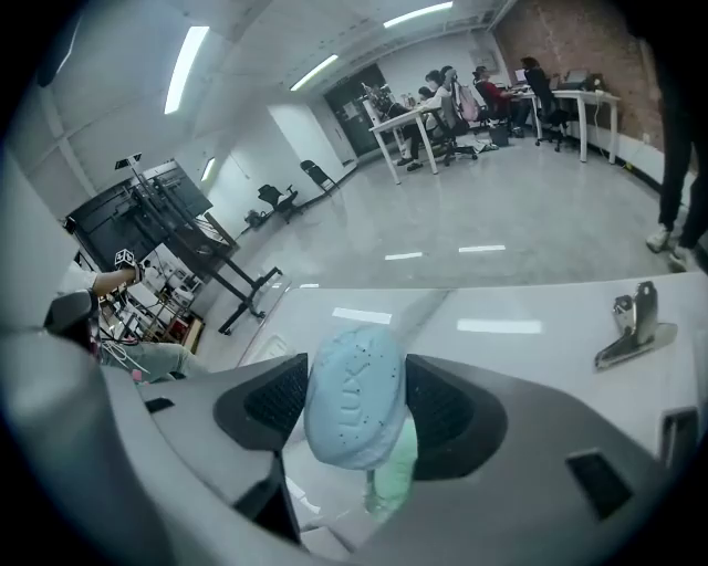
nearer of the spot at [356, 293] and the spot at [295, 216]: The spot at [356, 293]
the spot at [368, 323] depth (from camera): 25.5 centimeters
the spot at [455, 160] observed depth: 177.5 centimeters
